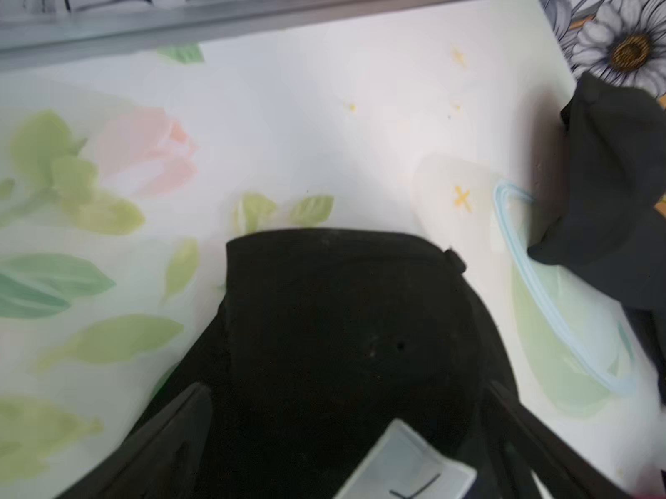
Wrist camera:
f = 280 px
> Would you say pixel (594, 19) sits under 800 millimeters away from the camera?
Yes
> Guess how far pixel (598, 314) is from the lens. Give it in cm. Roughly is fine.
Around 29 centimeters.
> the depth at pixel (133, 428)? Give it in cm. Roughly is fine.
Depth: 12 centimeters.
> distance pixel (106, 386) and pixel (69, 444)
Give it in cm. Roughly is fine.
My estimate is 2 centimeters.
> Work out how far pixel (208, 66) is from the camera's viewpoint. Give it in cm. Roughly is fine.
Maybe 16 centimeters.
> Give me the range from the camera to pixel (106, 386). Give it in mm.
Somewhere near 115 millimeters.
